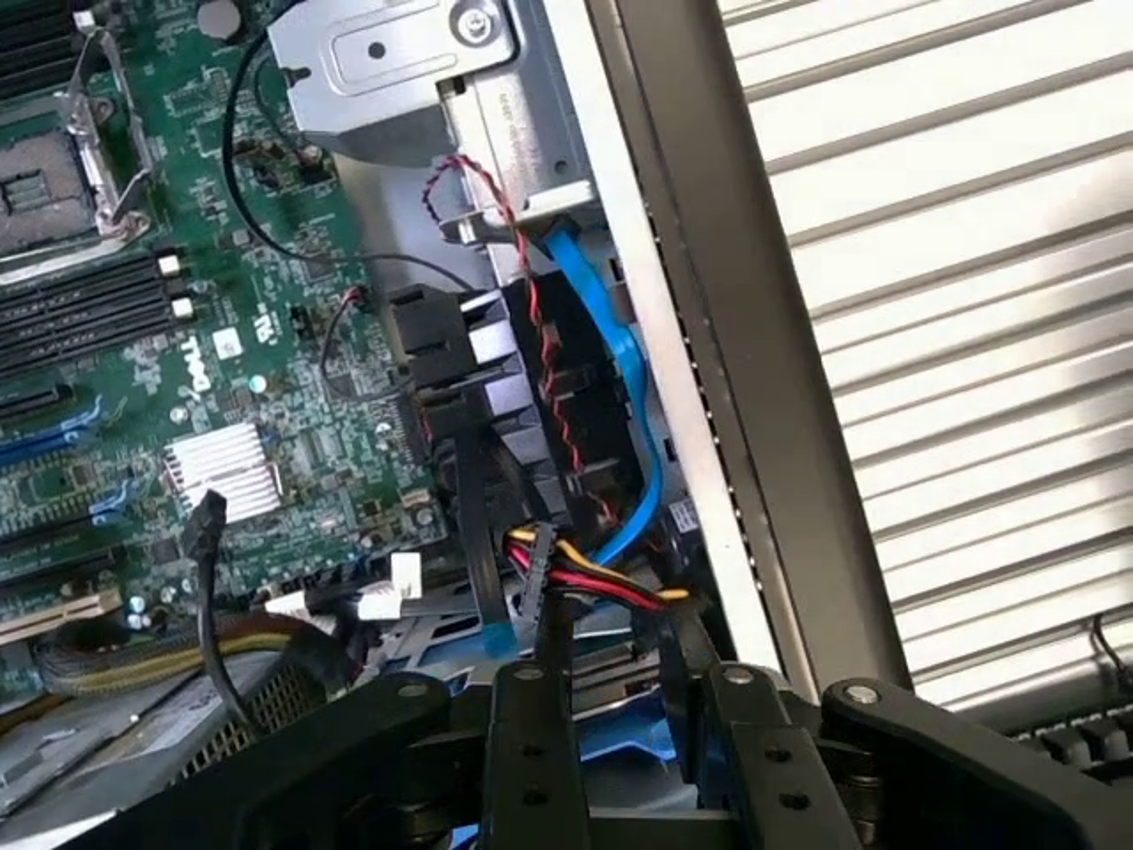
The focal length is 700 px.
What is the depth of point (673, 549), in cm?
22.5
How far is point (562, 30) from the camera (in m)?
0.19
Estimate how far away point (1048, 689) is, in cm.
37.7
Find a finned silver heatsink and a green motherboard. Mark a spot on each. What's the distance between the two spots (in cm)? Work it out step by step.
Finned silver heatsink: at (225, 461), depth ≈ 33.4 cm
Green motherboard: at (231, 372), depth ≈ 34.0 cm
Gap in the image plane ≈ 4.3 cm
Depth gap = 34.0 - 33.4 = 0.6 cm
Straight-line distance = sqrt(gap in the image plane^2 + depth gap^2) = sqrt(4.3^2 + 0.6^2) = 4.3 cm
